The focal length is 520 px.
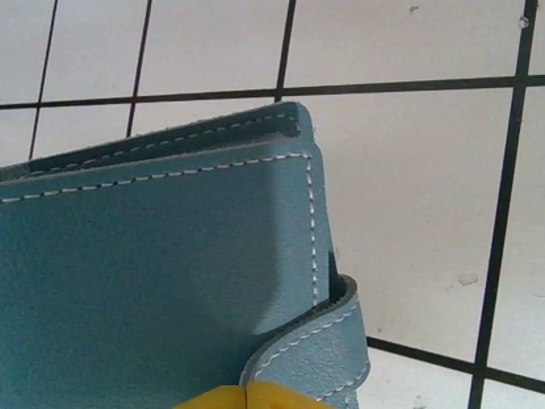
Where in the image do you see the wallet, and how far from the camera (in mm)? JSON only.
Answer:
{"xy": [131, 283], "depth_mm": 84}

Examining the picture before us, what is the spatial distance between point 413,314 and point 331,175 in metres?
0.065

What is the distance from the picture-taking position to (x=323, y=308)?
0.328ft

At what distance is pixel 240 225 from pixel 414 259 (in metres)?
0.122

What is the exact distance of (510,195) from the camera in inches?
7.15

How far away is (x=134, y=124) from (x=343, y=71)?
5.05 inches

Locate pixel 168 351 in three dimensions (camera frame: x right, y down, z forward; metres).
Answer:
(-0.018, 0.025, 0.088)

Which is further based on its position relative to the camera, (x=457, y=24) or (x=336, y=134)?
(x=336, y=134)

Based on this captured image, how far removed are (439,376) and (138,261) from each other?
140mm

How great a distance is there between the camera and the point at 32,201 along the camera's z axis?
0.077 m

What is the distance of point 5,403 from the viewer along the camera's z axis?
0.081m

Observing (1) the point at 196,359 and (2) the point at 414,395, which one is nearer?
(1) the point at 196,359

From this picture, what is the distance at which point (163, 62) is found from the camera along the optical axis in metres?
0.285

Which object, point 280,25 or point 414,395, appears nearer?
point 414,395

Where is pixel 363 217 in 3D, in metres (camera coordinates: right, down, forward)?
(0.036, 0.005, 0.209)

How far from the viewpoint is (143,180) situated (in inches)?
3.25

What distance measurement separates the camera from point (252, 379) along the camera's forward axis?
0.091 meters

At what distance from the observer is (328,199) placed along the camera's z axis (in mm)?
218
